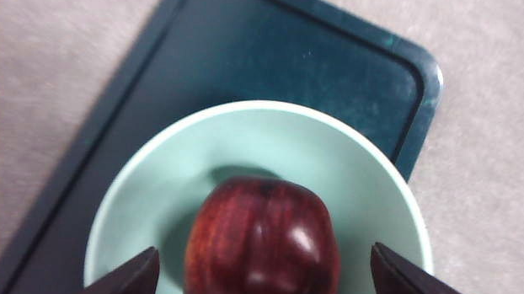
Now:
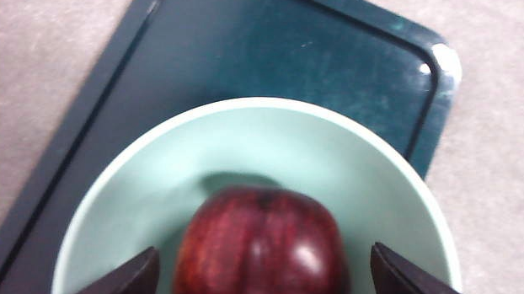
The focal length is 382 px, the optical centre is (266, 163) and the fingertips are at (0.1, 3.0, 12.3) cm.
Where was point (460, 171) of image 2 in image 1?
[442, 171]
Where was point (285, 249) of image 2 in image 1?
[283, 229]
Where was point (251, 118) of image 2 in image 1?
[256, 118]
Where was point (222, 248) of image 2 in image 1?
[230, 226]
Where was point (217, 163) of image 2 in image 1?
[225, 156]
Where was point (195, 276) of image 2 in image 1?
[206, 249]
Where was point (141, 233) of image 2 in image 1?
[158, 215]
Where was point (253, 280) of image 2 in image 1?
[255, 253]
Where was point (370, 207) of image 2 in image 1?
[358, 198]
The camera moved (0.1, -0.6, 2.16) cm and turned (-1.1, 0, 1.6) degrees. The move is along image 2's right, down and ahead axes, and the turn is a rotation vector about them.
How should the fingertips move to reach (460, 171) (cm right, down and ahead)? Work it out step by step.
Match in image 1: (442, 171)
Lens distortion: small
With the camera's turn undone = (442, 171) rotated by (1.1, 0, -1.6) degrees = (442, 159)
Parallax in x = 442 − 460 = -18 px
Pixels from centre = 442 − 266 = 176 px
Depth = (focal length × move right − pixels from centre × move ahead) / parallax = (382 × 0.1 − 176 × 2.16) / (-18) = (38.2 − 380.16) / (-18) = -341.96 / (-18) = 19.0 cm
Right of the camera = (x − centre x) × depth / focal length = (460 − 266) × 19.0 / 382 = 9.6 cm
Down from the camera = (y − centre y) × depth / focal length = (171 − 163) × 19.0 / 382 = 0.4 cm
Offset = (right, down, depth) − fingertips = (9.6, 0.4, 19.0) − (0.1, 3.0, 12.3) = (9.5, -2.6, 6.7) cm
Between the fingers? no
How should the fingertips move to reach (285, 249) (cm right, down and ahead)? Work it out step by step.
Match in image 1: (283, 229)
Lens distortion: small
With the camera's turn undone = (283, 229) rotated by (1.1, 0, -1.6) degrees = (285, 221)
Parallax in y = 221 − 249 = -28 px
Pixels from centre = 221 − 163 = 58 px
Depth = (focal length × move down − pixels from centre × move ahead) / parallax = (382 × (-0.6) − 58 × 2.16) / (-28) = (-229.2 − 125.28) / (-28) = -354.48 / (-28) = 12.7 cm
Right of the camera = (x − centre x) × depth / focal length = (285 − 266) × 12.7 / 382 = 0.6 cm
Down from the camera = (y − centre y) × depth / focal length = (249 − 163) × 12.7 / 382 = 2.9 cm
Offset = (right, down, depth) − fingertips = (0.6, 2.9, 12.7) − (0.1, 3.0, 12.3) = (0.5, -0.1, 0.4) cm
Between the fingers? yes
